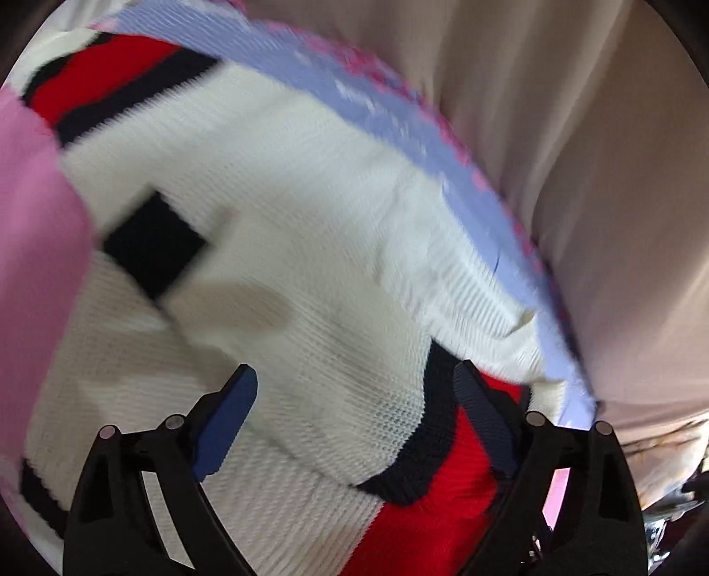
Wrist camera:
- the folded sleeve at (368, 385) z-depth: 167 mm
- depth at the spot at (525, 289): 313 mm
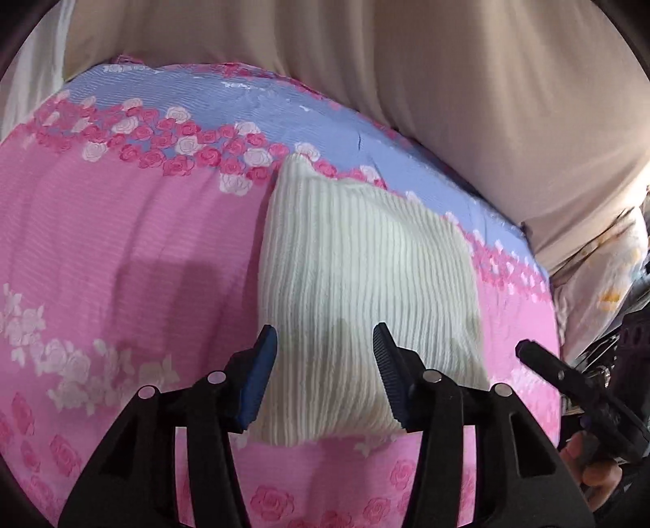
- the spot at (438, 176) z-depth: 523 mm
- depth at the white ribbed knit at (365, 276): 191 mm
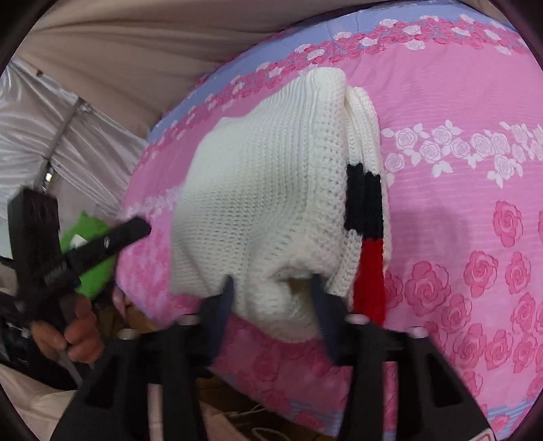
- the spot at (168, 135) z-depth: 602 mm
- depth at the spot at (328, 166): 124 mm
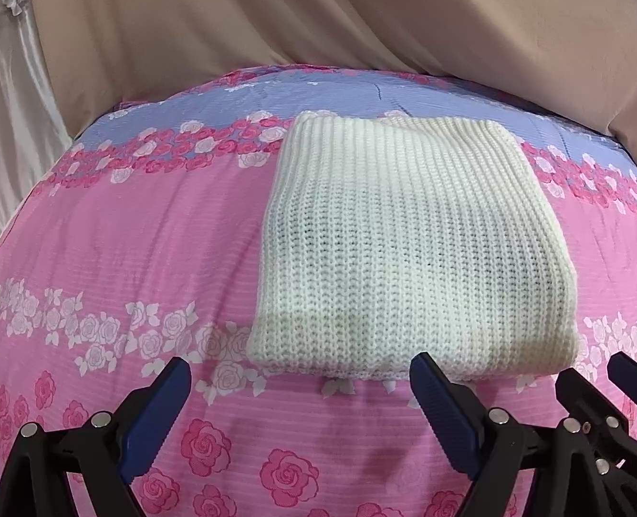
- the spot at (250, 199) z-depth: 278 mm
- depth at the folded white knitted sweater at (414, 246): 169 mm
